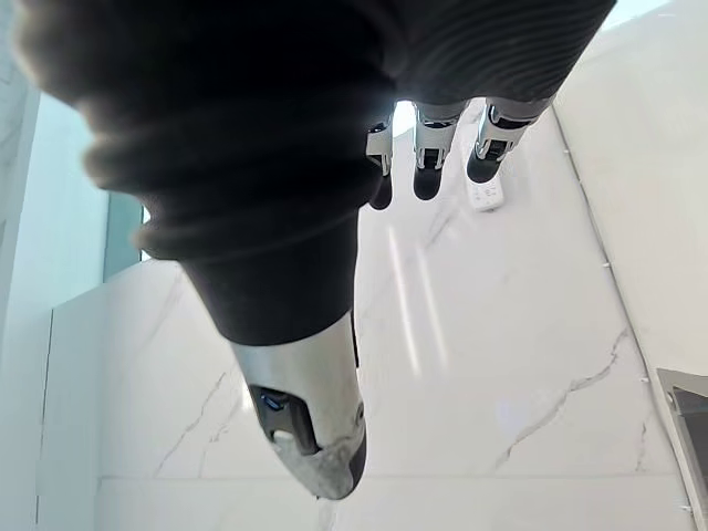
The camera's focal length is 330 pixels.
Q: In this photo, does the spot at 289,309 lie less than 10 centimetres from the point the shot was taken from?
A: Yes
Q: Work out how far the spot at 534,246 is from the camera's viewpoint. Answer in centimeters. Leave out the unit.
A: 71.1
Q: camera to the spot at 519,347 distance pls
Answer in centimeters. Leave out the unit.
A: 69.2
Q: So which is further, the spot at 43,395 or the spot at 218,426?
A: spot at 43,395
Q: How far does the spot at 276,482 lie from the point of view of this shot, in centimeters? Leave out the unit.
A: 86.7
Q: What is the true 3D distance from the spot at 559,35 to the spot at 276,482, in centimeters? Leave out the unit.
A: 101.3
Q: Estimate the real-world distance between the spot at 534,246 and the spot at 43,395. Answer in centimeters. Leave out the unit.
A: 195.8
